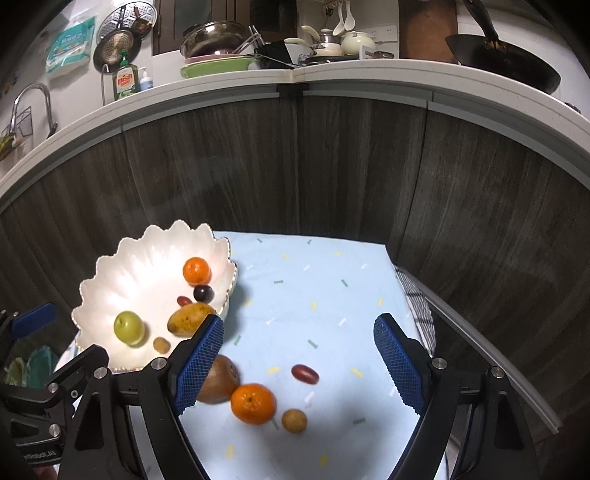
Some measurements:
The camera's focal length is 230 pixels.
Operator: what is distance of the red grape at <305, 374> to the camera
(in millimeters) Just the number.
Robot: 230
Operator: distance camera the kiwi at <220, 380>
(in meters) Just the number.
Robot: 0.198
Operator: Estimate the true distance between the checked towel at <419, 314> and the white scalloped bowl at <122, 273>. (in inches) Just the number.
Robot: 20.0
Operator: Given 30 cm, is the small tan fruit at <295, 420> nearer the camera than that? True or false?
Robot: true
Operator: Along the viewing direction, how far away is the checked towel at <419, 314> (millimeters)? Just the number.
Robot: 297
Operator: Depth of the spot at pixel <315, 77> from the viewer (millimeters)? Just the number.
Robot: 392
